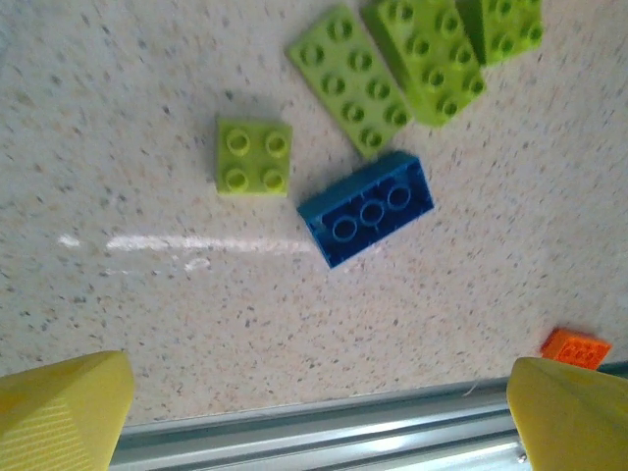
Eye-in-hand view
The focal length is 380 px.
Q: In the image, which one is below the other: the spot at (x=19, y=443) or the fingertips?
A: the spot at (x=19, y=443)
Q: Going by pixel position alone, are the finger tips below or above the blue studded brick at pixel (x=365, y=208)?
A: below
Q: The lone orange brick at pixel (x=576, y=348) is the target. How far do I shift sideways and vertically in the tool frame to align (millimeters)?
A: right: 214mm and down: 155mm
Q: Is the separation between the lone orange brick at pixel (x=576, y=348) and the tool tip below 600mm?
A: yes
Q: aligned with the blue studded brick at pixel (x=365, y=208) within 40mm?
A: yes
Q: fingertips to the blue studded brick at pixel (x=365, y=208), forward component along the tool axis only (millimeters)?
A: around 115mm
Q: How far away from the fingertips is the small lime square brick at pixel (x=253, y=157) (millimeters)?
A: around 101mm
